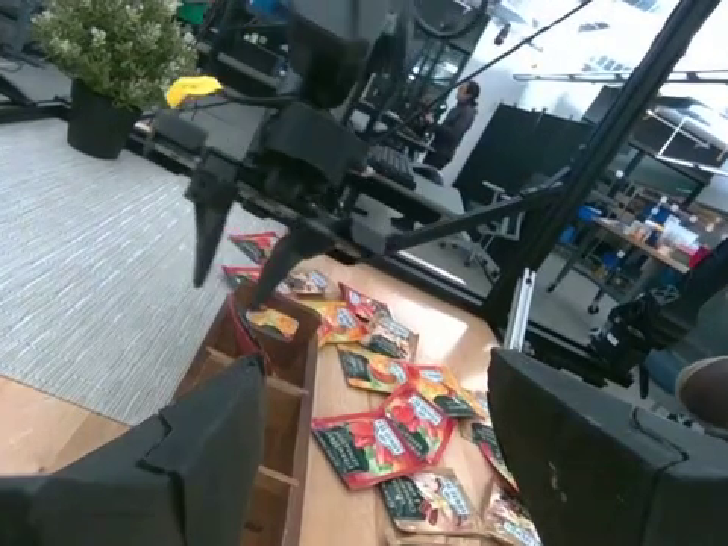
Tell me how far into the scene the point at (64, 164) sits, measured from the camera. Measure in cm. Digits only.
54.4
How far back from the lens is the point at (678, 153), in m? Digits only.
4.617
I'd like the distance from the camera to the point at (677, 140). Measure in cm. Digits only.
460.8
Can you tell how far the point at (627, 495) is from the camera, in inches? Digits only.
2.6
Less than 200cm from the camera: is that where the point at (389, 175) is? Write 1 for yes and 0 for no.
1
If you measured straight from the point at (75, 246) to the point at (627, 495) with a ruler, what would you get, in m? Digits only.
0.453
